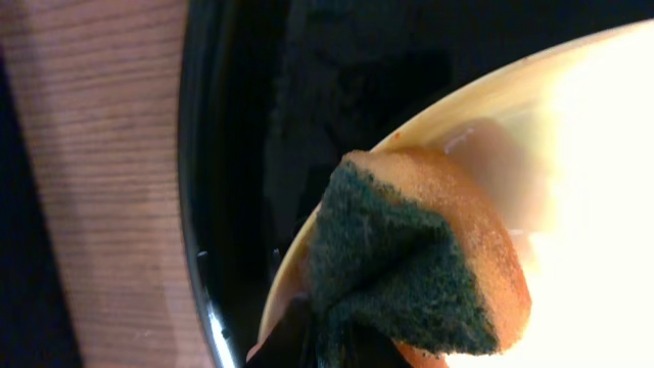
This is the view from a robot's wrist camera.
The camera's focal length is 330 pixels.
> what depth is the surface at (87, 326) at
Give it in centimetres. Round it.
13 centimetres
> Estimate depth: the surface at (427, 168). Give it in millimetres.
81 millimetres
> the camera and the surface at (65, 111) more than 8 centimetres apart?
yes
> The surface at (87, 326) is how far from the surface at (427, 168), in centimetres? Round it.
14 centimetres
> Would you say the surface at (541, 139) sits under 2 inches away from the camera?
no
